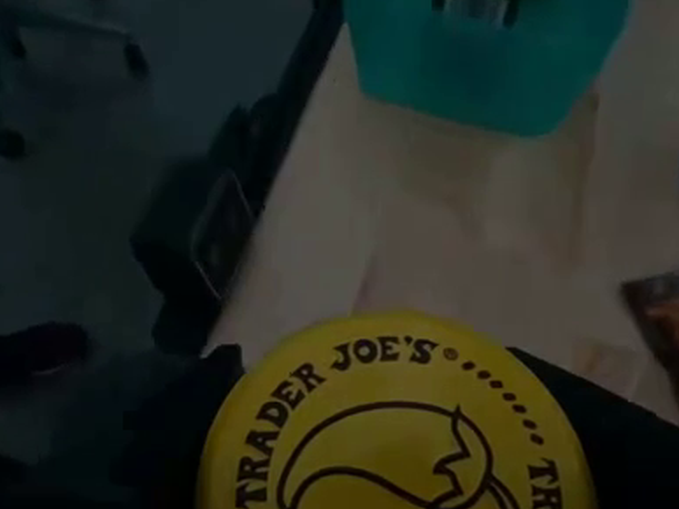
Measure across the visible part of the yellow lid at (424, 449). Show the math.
Physical size ≈ 4.5 cm
Edge pixels: (206, 449), (579, 449)
Size in the image = 579 - 206 = 373 px
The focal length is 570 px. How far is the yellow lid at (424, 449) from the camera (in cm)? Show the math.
Distance = focal length · physical size / size in the image = 570 · 4.5 / 373 = 6.9 cm
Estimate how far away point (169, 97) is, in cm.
148.5
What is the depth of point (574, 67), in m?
0.255
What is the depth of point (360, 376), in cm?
7.1
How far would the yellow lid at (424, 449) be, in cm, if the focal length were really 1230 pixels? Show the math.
Distance = focal length · physical size / size in the image = 1230 · 4.5 / 373 = 14.8 cm
